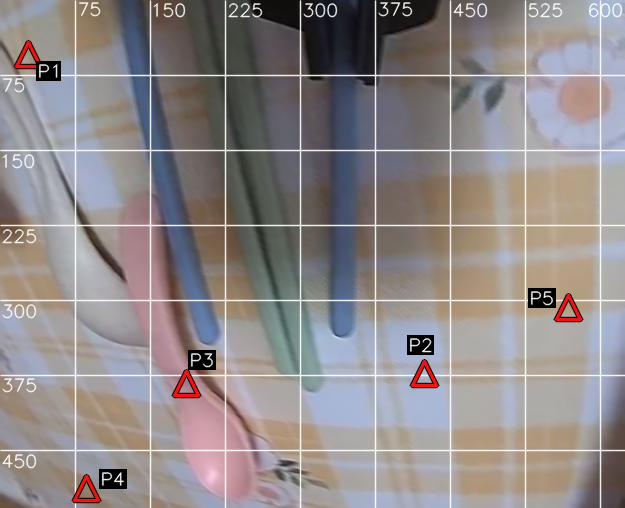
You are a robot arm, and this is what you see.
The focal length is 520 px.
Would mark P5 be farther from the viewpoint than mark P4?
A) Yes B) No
B)

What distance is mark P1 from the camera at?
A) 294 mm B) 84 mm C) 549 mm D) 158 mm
D)

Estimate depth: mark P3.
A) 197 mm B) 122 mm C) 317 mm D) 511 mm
A)

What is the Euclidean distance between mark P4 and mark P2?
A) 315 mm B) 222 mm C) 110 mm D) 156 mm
A)

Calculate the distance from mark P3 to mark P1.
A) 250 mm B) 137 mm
B)

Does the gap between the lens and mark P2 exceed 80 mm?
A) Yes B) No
A)

